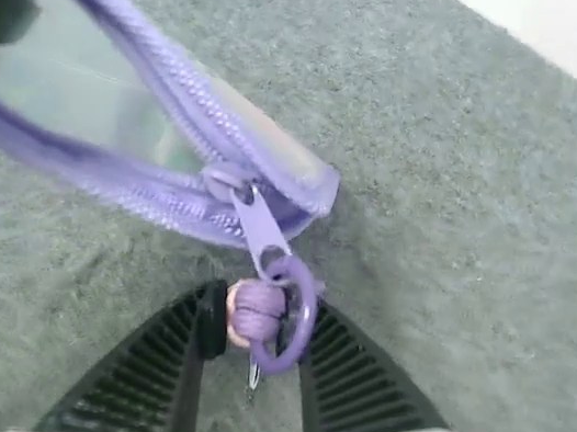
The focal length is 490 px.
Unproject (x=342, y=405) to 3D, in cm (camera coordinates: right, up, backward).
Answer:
(1.0, -3.4, -8.9)

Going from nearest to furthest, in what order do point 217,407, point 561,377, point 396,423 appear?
point 396,423
point 217,407
point 561,377

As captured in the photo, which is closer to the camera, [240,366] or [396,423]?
[396,423]

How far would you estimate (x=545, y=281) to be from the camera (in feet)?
0.959

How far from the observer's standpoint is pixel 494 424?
9.73 inches

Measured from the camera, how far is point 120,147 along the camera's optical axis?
29.6 centimetres

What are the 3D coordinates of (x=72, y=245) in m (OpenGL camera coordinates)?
(-0.113, -0.015, -0.261)

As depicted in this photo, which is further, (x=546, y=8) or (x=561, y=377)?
(x=546, y=8)

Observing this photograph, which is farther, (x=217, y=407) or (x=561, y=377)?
(x=561, y=377)

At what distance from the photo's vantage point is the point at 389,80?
0.359m

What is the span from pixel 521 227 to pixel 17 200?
29.5 centimetres

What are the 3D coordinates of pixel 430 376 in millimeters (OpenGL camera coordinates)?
(72, -81, -254)

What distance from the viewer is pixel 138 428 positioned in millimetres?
81

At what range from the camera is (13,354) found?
23.0cm

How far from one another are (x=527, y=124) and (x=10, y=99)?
0.347 metres

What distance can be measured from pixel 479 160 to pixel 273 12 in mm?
190

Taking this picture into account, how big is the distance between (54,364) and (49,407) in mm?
19

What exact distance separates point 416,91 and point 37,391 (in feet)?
0.974

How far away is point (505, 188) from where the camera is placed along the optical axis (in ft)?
1.061

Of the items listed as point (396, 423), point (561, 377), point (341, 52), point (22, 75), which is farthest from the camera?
point (341, 52)

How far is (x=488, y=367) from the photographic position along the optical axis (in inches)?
10.28

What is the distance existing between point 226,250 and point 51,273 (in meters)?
0.089

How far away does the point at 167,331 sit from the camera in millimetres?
107
